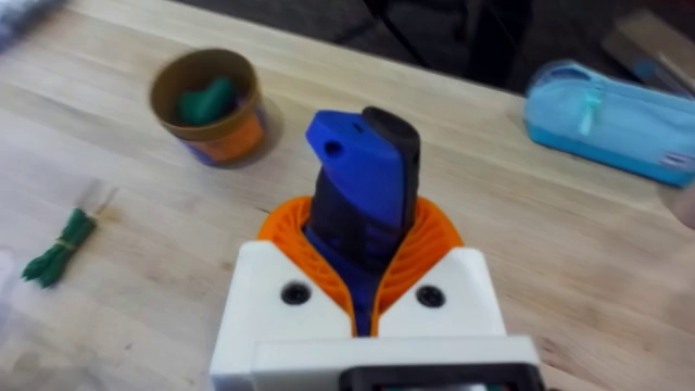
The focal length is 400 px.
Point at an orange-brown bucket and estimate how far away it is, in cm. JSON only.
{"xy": [230, 140], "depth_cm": 50.6}
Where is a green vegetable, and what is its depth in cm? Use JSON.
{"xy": [60, 249], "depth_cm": 49.3}
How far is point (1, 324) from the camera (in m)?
0.461
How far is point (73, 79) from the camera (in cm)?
65.4
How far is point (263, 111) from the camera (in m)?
0.598
